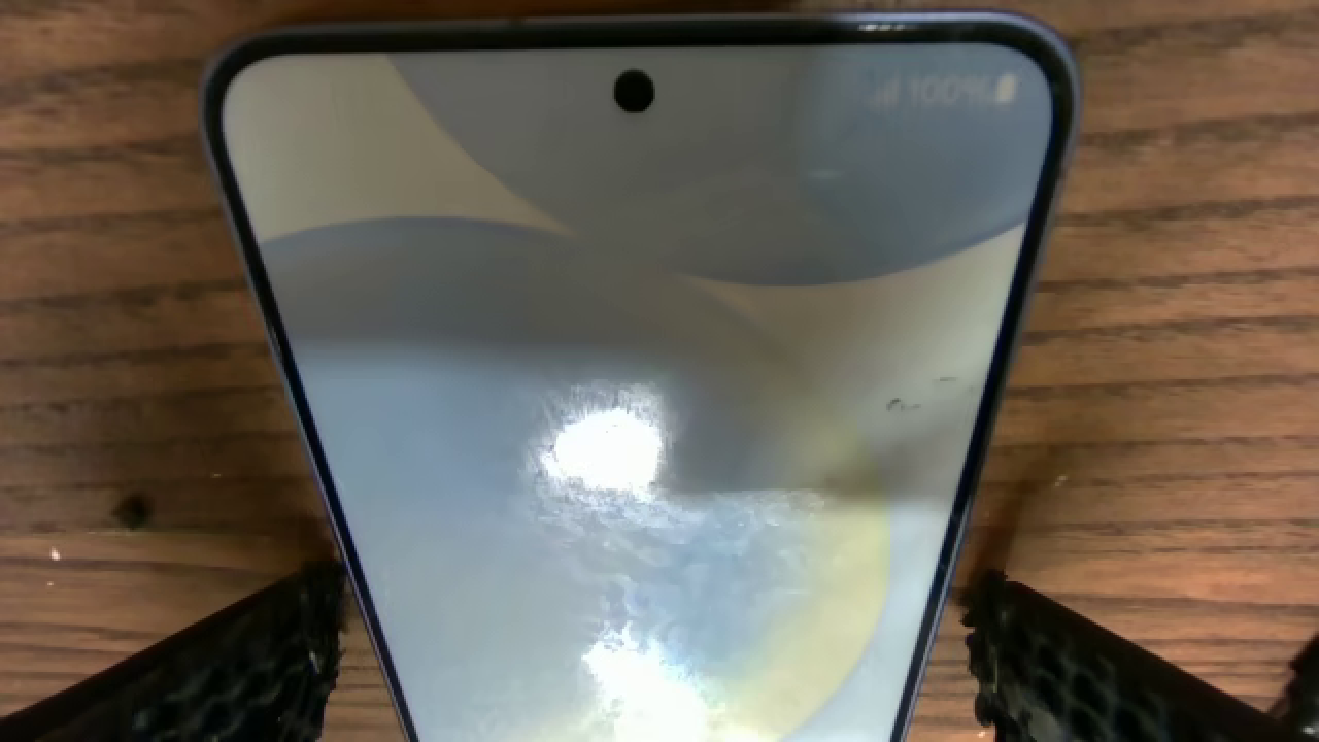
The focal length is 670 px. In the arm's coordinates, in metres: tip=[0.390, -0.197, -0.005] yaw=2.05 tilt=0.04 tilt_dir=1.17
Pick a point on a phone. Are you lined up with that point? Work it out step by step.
Phone: pixel (644, 244)
Spot straight below the gripper: (654, 609)
Error right in the picture ≈ -0.001 m
Error up in the picture ≈ 0.055 m
Picture right, in the arm's axes = (cos(yaw), sin(yaw)) = (cos(2.05), sin(2.05)) = (-0.461, 0.887)
Picture up, in the arm's axes = (-sin(yaw), cos(yaw)) = (-0.887, -0.461)
Move = error right × picture right + error up × picture up = -0.001 × (-0.461, 0.887) + 0.055 × (-0.887, -0.461) = (-0.048, -0.026) m
Goal = tip + move = (0.390, -0.197) + (-0.048, -0.026) = (0.342, -0.223) m
Length of the move = √((-0.048)² + (-0.026)²) = 0.055 m
Lined up (within 0.02 m)? 0.055 ≥ 0.02, so no
